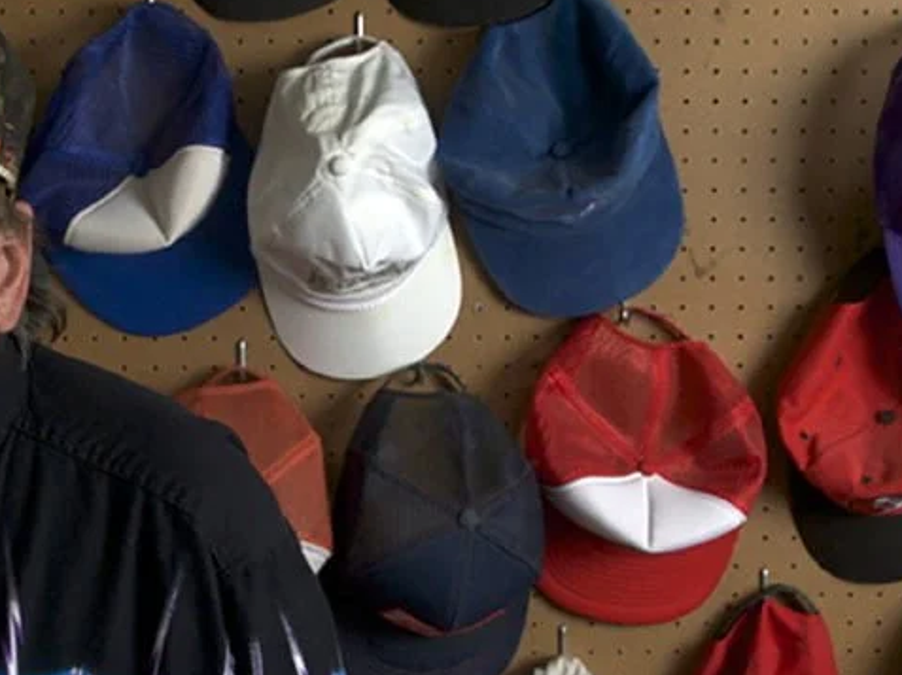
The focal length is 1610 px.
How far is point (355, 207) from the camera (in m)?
1.717
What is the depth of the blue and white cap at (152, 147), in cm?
174.9
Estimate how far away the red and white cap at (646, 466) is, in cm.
181.7
